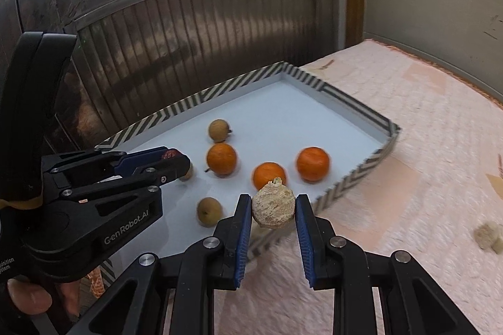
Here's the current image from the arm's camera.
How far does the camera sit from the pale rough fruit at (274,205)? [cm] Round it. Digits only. 11
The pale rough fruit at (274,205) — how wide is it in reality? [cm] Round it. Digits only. 3
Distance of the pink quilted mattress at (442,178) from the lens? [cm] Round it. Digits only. 19
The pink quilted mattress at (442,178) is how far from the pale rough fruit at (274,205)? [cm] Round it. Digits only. 22
